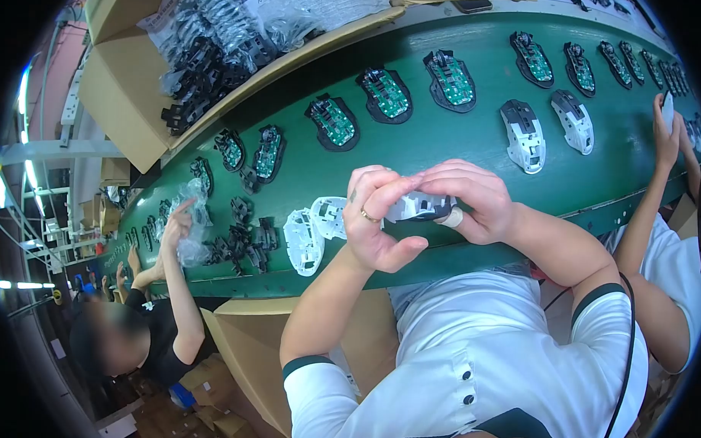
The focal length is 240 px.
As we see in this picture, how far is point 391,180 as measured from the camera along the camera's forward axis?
235 millimetres

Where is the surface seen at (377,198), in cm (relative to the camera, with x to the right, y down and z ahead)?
(2.6, -1.9, 22.2)

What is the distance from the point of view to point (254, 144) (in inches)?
17.94

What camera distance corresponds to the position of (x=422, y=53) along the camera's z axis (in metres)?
0.32

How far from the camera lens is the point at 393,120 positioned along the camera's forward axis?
35.4cm

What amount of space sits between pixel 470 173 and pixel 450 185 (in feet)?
0.12

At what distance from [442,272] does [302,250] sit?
246mm

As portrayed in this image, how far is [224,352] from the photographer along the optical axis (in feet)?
1.79

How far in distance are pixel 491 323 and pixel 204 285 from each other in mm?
701

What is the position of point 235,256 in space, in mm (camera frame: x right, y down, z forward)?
(-268, 86, 499)

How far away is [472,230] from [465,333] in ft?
0.57

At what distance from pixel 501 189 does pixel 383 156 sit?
209 mm

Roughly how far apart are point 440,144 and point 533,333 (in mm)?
310

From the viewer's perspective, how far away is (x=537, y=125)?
0.25 metres

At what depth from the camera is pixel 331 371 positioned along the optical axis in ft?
0.94

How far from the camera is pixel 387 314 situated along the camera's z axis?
491mm

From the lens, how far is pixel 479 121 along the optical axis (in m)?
0.30

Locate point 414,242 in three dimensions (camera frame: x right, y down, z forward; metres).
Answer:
(0.057, 0.021, 0.203)
